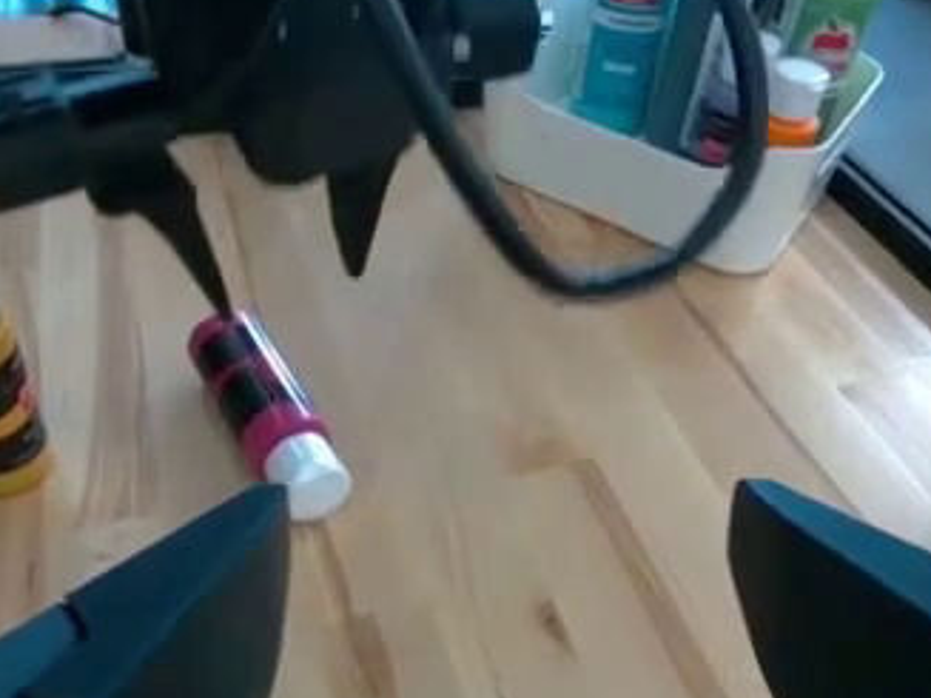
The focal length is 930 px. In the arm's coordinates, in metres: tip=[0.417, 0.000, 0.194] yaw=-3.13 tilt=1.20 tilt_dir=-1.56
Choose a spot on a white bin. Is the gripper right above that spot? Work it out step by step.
White bin: at (630, 183)
Spot straight below the gripper: below the picture
Gap right in the picture ≈ 0.087 m
Gap up in the picture ≈ 0.363 m
Picture right, in the arm's axes = (cos(yaw), sin(yaw)) = (cos(-3.13), sin(-3.13)) = (-1.000, -0.012)
Picture up, in the arm's axes = (-sin(yaw), cos(yaw)) = (0.012, -1.000)
Move = gap right * picture right + gap up * picture up = 0.087 * (-1.000, -0.012) + 0.363 * (0.012, -1.000) = (-0.083, -0.364) m
Goal = tip + move = (0.417, 0.000) + (-0.083, -0.364) = (0.334, -0.364) m
Distance to move = sqrt((-0.083)^2 + (-0.364)^2) = 0.373 m
Lined up (within 0.02 m)? 0.373 >= 0.02, so no
